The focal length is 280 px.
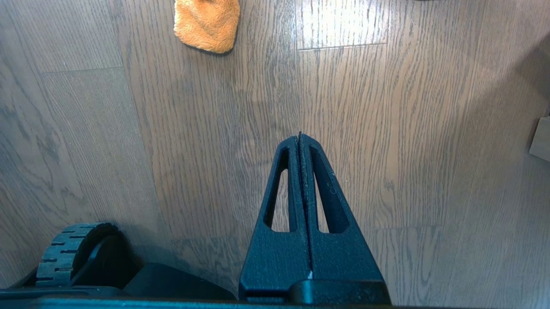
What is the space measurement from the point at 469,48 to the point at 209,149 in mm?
418

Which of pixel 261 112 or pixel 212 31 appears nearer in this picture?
pixel 212 31

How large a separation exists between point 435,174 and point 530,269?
0.33 metres

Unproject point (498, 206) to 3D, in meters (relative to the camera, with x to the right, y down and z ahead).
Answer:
(0.409, 0.089, 0.483)

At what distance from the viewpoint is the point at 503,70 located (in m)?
0.40

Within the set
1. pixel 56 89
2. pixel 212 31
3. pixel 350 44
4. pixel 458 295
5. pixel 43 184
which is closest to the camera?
pixel 212 31

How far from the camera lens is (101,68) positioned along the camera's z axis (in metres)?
0.40

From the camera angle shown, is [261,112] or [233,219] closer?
[261,112]

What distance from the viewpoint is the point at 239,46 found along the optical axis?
0.39 metres

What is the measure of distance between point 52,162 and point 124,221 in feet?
0.51

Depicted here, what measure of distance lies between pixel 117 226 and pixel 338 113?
1.442 feet

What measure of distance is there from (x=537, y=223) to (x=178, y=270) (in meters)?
0.68

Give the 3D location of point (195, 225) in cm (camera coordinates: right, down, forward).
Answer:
(-13.8, 12.5, 49.7)

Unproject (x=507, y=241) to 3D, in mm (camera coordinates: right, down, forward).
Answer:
(453, 162, 514)

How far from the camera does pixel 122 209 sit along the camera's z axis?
0.49m

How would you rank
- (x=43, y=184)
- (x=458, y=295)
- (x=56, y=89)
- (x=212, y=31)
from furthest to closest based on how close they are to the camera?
(x=458, y=295), (x=43, y=184), (x=56, y=89), (x=212, y=31)

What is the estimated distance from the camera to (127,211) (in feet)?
1.61

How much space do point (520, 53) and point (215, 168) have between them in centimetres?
49.3

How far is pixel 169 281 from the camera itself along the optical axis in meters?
0.49

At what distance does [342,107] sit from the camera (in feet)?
1.36

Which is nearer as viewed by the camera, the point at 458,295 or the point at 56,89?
the point at 56,89

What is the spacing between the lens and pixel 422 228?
49.9 cm

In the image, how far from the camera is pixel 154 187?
1.545 feet
